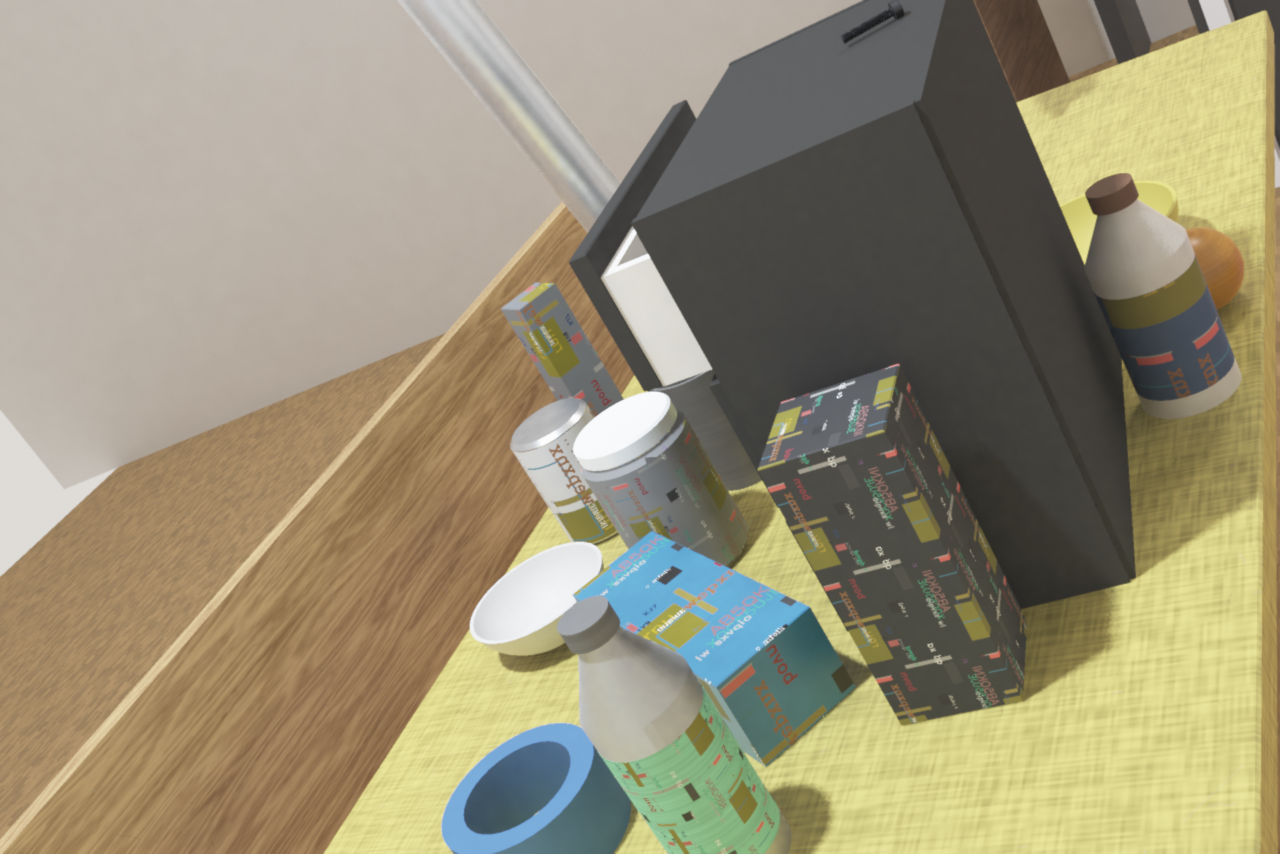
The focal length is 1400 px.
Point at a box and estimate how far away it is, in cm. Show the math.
Pixel: (897, 547)
Opposite edges: (815, 391), (974, 710)
Size in pixels = sqrt((974 - 815)^2 + (710 - 391)^2) = 356 px
Real size: about 20.1 cm
Depth = focal length * real size / size in pixels = 1400 * 20.1 / 356 = 79.0 cm
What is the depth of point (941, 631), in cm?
76.2
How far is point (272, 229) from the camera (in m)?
5.01
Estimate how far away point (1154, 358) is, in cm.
90.8
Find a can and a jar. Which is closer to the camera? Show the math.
Can: at (562, 469), depth: about 116.1 cm
Jar: at (659, 479), depth: about 101.1 cm
Depths: 101.1 < 116.1
Closer to the camera: jar
